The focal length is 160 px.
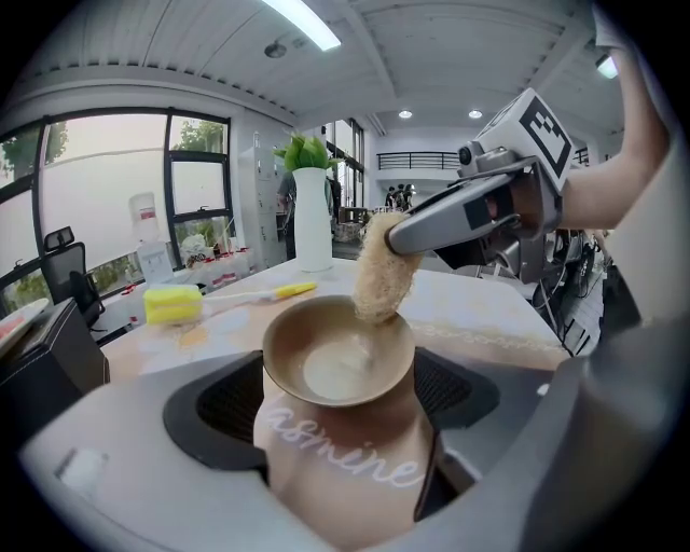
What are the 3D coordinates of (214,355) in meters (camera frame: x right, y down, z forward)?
(-0.138, 0.091, 0.139)

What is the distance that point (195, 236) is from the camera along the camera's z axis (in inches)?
71.63

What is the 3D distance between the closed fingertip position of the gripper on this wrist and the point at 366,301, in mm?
43

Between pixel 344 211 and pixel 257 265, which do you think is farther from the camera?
pixel 344 211

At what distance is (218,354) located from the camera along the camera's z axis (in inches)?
5.58

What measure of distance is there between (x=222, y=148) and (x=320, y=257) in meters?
3.04

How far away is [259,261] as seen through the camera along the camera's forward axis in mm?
2254

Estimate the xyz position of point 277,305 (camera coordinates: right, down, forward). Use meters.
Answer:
(-0.098, 0.053, 0.243)

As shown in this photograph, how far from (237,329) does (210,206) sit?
9.177 feet

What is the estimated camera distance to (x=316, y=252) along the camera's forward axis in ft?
1.24

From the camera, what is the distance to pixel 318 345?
16.0 cm

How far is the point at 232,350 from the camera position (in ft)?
0.49

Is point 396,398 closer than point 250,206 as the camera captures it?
Yes

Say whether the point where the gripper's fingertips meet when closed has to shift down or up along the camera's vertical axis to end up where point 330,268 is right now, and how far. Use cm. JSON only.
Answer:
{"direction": "up", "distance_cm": 6.1}

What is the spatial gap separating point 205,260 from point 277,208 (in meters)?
1.25

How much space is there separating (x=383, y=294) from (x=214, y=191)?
2.98m

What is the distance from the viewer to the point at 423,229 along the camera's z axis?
0.343 ft

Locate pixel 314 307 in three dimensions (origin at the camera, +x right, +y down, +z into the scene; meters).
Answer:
(-0.027, 0.038, 0.166)

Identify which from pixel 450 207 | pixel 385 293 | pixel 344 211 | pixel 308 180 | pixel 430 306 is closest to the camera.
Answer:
pixel 450 207

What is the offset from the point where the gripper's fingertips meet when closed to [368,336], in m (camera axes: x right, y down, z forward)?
(0.021, 0.013, 0.047)

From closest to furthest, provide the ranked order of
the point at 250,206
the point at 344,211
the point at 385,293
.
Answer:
1. the point at 385,293
2. the point at 250,206
3. the point at 344,211

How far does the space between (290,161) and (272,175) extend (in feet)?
7.37

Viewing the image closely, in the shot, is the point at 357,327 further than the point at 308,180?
No

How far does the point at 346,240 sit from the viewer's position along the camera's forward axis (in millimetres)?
3708

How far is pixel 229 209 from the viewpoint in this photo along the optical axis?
2.24 m

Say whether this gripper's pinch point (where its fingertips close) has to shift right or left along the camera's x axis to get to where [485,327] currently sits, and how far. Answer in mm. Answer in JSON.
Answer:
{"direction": "right", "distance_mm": 189}

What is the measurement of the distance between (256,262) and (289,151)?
7.682 ft
